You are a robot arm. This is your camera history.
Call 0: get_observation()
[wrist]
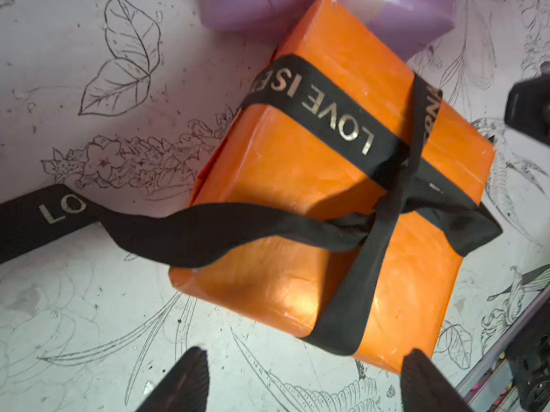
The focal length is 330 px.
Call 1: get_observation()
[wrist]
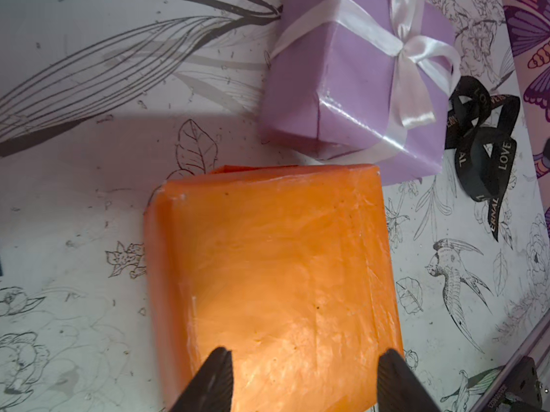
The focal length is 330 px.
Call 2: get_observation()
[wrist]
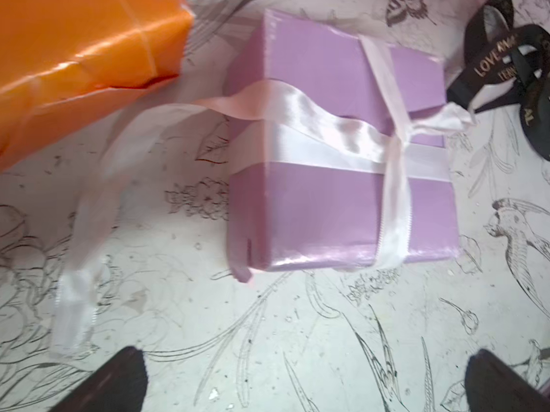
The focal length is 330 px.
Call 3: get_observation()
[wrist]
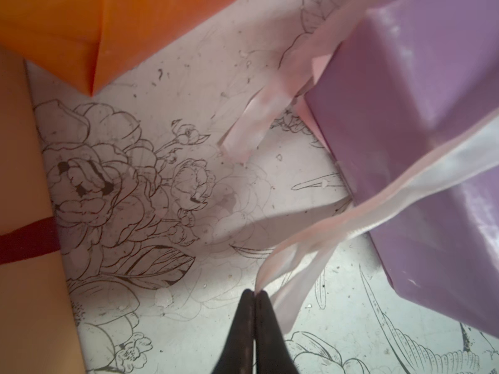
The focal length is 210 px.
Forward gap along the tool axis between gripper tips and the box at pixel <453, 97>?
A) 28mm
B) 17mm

B)

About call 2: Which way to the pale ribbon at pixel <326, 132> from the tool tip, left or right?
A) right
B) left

A)

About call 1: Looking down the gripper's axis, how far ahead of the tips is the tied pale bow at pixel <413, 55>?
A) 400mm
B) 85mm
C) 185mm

C)

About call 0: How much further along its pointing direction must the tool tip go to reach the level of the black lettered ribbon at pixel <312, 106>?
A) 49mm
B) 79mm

B)

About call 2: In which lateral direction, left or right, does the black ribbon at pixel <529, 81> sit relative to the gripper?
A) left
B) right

B)

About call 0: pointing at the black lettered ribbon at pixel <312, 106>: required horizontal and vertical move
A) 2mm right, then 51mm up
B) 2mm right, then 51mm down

A)

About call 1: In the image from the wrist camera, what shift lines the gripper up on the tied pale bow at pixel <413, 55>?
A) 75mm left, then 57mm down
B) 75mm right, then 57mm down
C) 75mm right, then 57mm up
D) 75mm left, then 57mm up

C)

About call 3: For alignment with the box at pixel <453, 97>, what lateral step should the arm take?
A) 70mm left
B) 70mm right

B)

